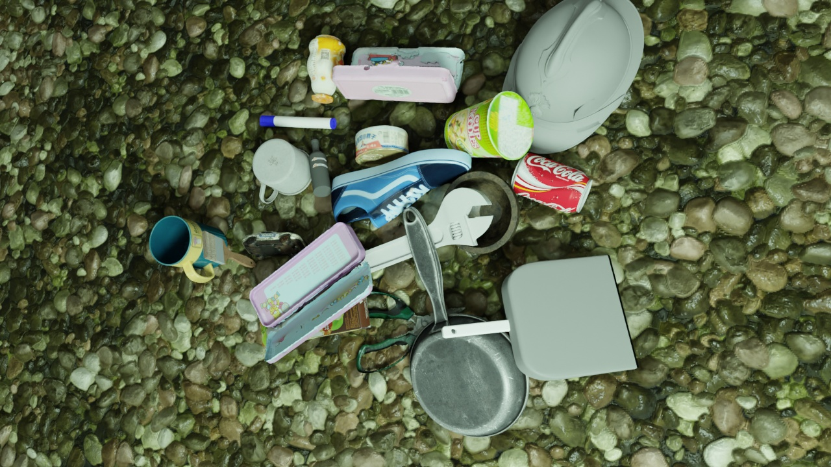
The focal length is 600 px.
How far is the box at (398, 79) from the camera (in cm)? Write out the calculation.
Edges: (332, 75), (462, 75)
Physical span ≈ 21.1 cm
Span in the image = 462 − 332 = 130 px
Depth = focal length × physical span / span in the image = 600 × 21.1 / 130 = 97.4 cm
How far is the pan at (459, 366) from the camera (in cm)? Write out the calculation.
Edges: (404, 210), (489, 436)
Physical span ≈ 35.4 cm
Span in the image = √((489 − 404)² + (436 − 210)²) = 241 px
Depth = focal length × physical span / span in the image = 600 × 35.4 / 241 = 88.1 cm
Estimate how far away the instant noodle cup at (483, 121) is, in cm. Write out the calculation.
Edges: (445, 125), (533, 125)
Physical span ≈ 13.2 cm
Span in the image = 533 − 445 = 88 px
Depth = focal length × physical span / span in the image = 600 × 13.2 / 88 = 90.0 cm
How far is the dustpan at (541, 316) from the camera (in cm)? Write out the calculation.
Edges: (442, 336), (623, 310)
Physical span ≈ 25.1 cm
Span in the image = √((623 − 442)² + (336 − 310)²) = 183 px
Depth = focal length × physical span / span in the image = 600 × 25.1 / 183 = 82.3 cm
